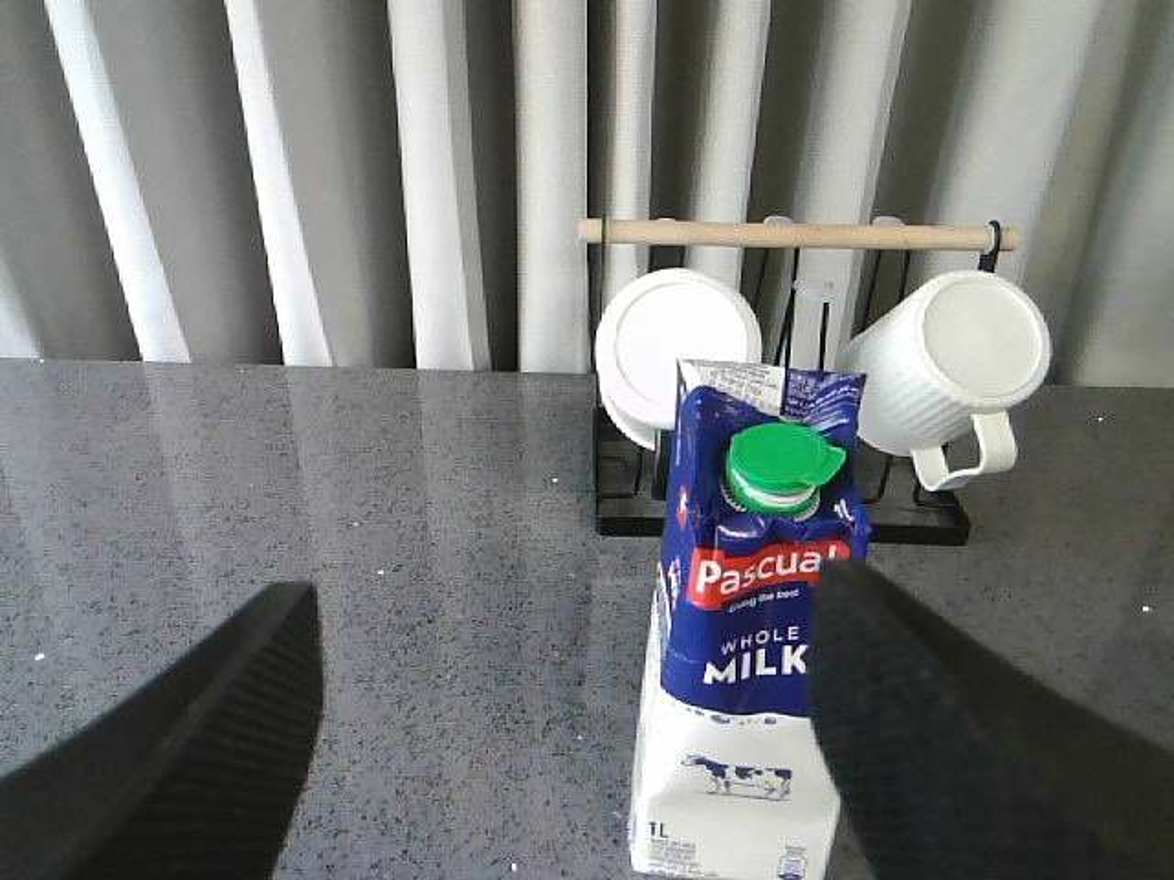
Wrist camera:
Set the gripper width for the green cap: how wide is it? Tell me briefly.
3.2 cm, roughly.

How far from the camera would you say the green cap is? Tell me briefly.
Its depth is about 27.7 cm.

